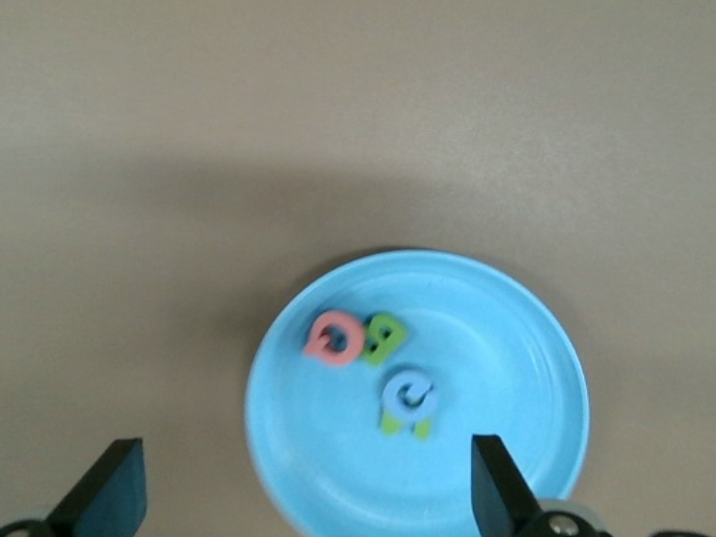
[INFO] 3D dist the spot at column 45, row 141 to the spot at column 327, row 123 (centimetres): 18
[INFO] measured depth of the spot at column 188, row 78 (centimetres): 33
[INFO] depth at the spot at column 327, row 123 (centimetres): 33
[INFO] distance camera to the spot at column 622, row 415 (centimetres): 34
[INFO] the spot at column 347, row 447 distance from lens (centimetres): 35
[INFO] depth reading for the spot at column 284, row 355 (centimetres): 33
